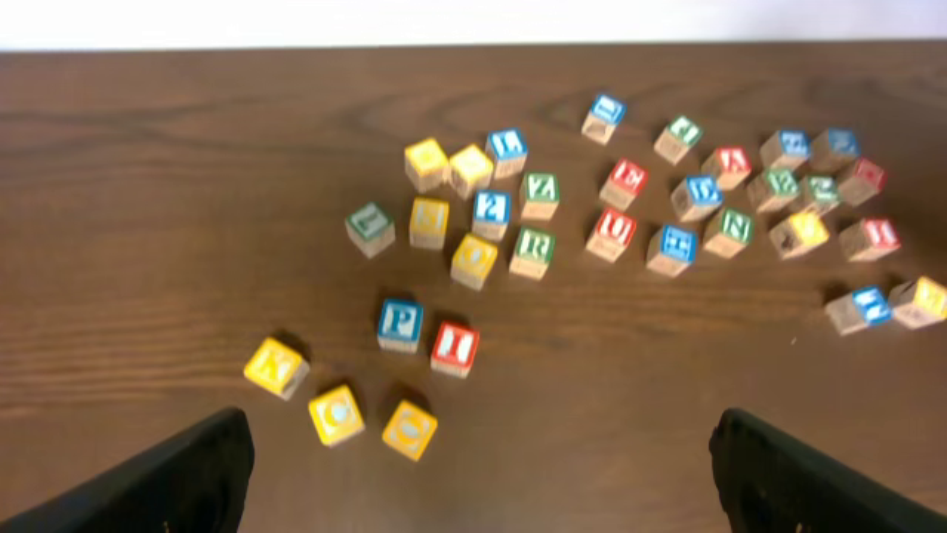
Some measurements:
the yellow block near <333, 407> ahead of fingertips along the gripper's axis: 18.8 cm.
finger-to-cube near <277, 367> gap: 28.8 cm.
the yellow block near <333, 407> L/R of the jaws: Left.
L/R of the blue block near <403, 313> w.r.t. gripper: Left.
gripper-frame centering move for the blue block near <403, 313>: Left by 5.6 cm; down by 12.2 cm.
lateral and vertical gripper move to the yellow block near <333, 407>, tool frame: Left by 10.0 cm; down by 16.5 cm.
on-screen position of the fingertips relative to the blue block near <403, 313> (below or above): Below.
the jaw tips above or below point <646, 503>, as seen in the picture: Above.
